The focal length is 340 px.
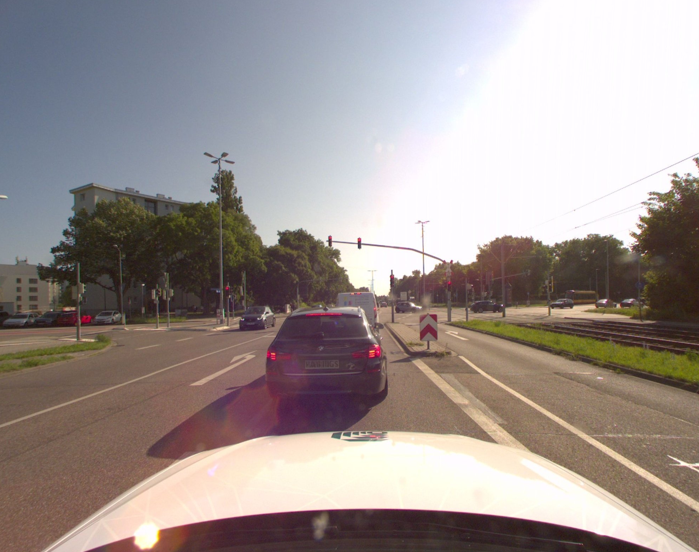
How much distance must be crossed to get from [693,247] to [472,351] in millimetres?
24967

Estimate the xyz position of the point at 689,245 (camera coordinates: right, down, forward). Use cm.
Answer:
(2391, -206, 2396)

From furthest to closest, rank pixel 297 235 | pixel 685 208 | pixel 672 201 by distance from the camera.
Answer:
pixel 297 235
pixel 672 201
pixel 685 208

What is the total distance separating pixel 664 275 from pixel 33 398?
123 feet

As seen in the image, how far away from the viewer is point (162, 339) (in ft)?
58.1

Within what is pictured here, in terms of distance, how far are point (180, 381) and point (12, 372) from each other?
5.67 meters

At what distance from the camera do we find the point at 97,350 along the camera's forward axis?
1385 cm

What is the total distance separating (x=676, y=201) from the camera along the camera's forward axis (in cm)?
2324

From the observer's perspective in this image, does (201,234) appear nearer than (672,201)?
No

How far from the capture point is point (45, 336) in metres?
23.9

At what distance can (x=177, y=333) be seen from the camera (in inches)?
872

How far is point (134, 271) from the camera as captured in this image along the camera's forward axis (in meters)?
54.0

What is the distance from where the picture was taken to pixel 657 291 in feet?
91.2

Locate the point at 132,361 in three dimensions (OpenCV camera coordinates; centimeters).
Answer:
(-651, 254, 1023)

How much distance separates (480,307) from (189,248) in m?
40.6

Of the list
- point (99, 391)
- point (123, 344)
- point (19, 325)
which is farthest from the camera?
point (19, 325)

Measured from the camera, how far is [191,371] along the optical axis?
8112 mm

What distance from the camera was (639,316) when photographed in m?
27.5

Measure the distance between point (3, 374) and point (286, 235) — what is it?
2398 inches

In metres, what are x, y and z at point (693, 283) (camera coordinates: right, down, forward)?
(24.55, 0.53, 24.10)

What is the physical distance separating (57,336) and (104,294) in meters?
44.4

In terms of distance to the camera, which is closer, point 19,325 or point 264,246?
point 19,325

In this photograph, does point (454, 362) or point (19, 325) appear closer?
point (454, 362)
